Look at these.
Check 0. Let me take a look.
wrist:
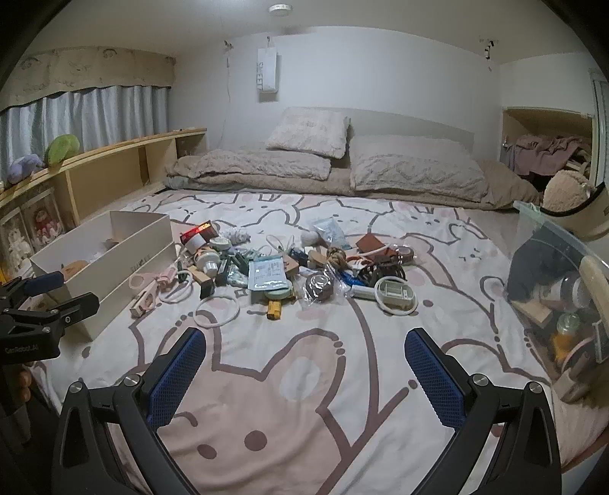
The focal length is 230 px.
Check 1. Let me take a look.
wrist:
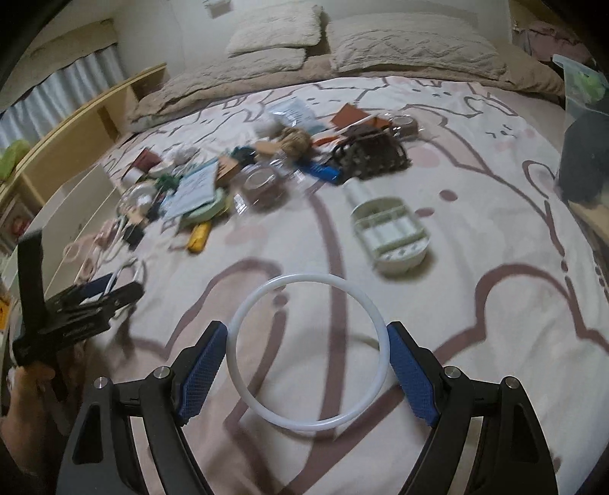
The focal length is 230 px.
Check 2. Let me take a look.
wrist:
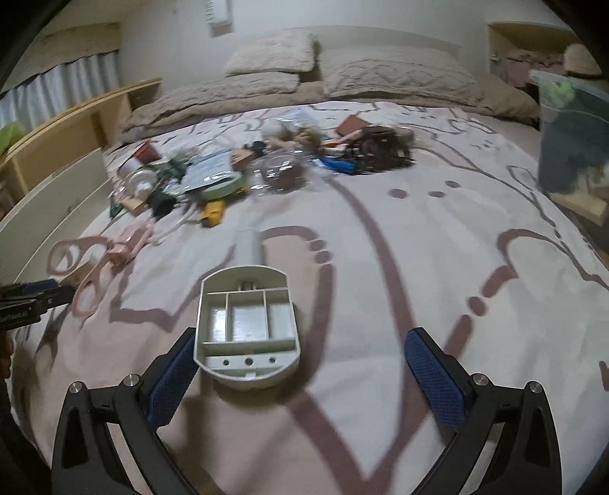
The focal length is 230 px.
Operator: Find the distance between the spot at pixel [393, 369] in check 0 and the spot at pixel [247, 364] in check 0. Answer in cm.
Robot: ~18.6 centimeters.
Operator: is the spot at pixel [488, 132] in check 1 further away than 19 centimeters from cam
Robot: Yep.
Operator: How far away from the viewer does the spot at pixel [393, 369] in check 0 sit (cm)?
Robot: ~26.3 centimeters.
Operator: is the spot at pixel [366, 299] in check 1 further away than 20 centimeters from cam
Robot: Nope.
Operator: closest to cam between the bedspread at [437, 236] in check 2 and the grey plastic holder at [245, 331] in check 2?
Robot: The grey plastic holder.
